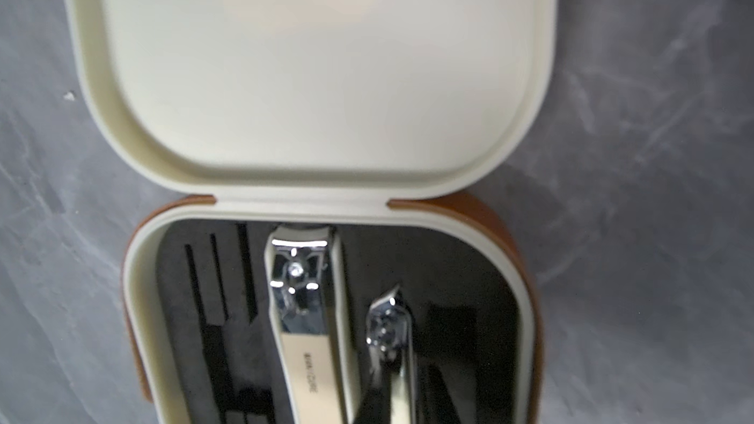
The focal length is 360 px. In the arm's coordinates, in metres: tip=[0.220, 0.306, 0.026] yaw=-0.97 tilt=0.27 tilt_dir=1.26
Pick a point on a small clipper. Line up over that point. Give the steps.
Small clipper: at (390, 331)
Spot straight below the gripper: (388, 390)
Offset right in the picture ≈ 0.001 m
Offset up in the picture ≈ 0.016 m
Picture right, in the arm's axes = (cos(yaw), sin(yaw)) = (cos(-0.97), sin(-0.97)) = (0.565, -0.825)
Picture up, in the arm's axes = (-sin(yaw), cos(yaw)) = (0.825, 0.565)
Move = offset right · picture right + offset up · picture up = 0.001 · (0.565, -0.825) + 0.016 · (0.825, 0.565) = (0.014, 0.008) m
New position = tip + move = (0.220, 0.306) + (0.014, 0.008) = (0.234, 0.314) m
Distance to move = √(0.014² + 0.008²) = 0.016 m
Already lined up (within 0.02 m)? 0.016 < 0.02, so yes
